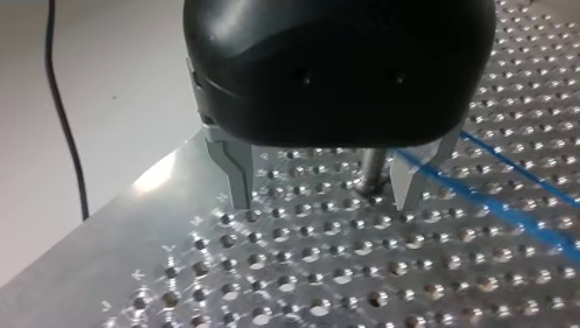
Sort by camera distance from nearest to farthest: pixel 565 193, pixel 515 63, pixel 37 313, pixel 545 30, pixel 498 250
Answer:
pixel 37 313 → pixel 498 250 → pixel 565 193 → pixel 515 63 → pixel 545 30

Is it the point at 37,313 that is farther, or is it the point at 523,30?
the point at 523,30

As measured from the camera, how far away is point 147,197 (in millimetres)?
241

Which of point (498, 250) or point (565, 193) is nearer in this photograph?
point (498, 250)

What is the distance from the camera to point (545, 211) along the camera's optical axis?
23.7 cm

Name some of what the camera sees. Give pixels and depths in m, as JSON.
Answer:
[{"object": "upright post", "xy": [372, 167], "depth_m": 0.230}]

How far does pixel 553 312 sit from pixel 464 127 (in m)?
0.12

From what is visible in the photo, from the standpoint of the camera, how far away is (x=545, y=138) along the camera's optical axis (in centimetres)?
27.2

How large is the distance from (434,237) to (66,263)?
0.637ft

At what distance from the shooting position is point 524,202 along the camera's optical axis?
0.24 meters

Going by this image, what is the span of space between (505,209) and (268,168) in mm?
139

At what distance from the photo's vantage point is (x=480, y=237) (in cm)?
22.6

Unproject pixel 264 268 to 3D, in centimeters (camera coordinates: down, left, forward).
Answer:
(4.7, 1.5, 21.4)

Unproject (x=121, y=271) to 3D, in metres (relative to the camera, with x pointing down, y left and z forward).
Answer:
(0.048, 0.088, 0.213)

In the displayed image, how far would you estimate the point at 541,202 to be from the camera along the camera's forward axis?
9.47 inches

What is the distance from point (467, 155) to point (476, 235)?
0.06 metres

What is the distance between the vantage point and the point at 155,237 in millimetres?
225

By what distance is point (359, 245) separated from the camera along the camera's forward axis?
0.729 ft
